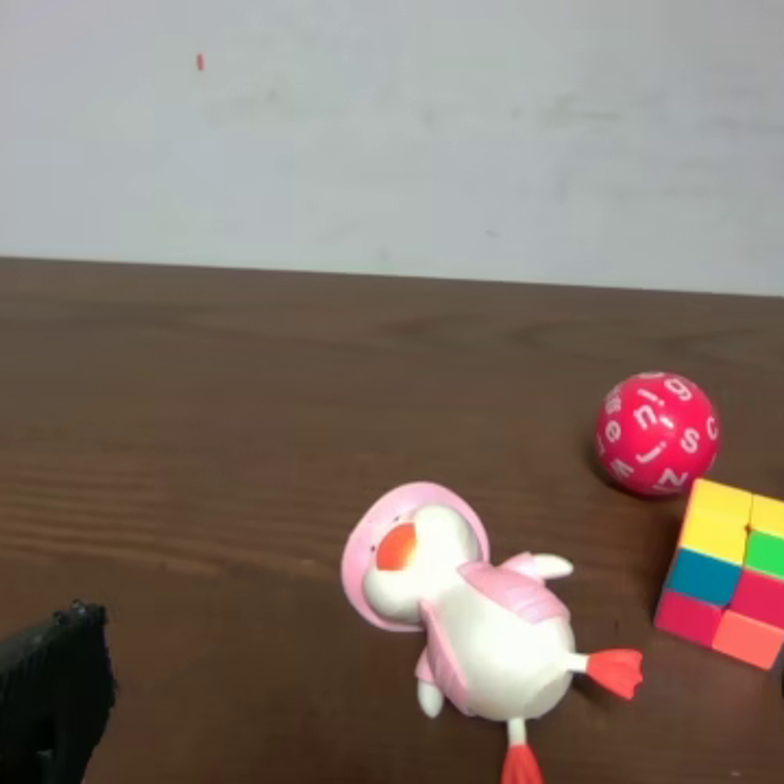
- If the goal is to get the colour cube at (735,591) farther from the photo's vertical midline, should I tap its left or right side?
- left
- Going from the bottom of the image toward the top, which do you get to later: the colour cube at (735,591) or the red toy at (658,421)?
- the red toy
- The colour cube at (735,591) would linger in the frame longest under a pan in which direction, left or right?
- right
